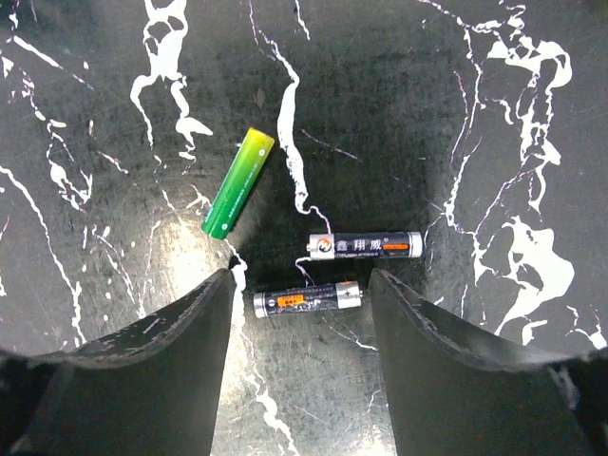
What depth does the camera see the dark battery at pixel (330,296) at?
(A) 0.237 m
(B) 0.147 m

(B) 0.147 m

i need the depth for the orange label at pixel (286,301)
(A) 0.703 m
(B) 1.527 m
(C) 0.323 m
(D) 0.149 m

(D) 0.149 m

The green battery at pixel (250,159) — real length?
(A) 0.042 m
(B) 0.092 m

(A) 0.042 m

